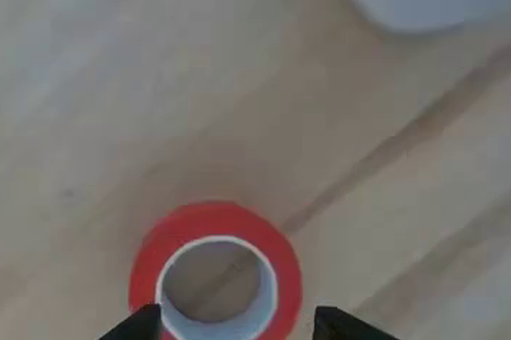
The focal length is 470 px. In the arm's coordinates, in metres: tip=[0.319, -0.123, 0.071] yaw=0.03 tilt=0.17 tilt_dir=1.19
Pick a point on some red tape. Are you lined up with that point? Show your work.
Red tape: at (216, 283)
Going straight down, the gripper lands at: (204, 250)
Gap right in the picture ~ 0.005 m
Gap up in the picture ~ -0.013 m
Picture right, in the arm's axes = (cos(yaw), sin(yaw)) = (cos(0.03), sin(0.03)) = (1.000, 0.030)
Picture up, in the arm's axes = (-sin(yaw), cos(yaw)) = (-0.030, 1.000)
Move = gap right * picture right + gap up * picture up = 0.005 * (1.000, 0.030) + (-0.013) * (-0.030, 1.000) = (0.005, -0.013) m
New position = tip + move = (0.319, -0.123) + (0.005, -0.013) = (0.324, -0.136) m
Length of the move = sqrt(0.005**2 + (-0.013)**2) = 0.014 m
Lined up (within 0.02 m)? 0.014 < 0.02, so yes
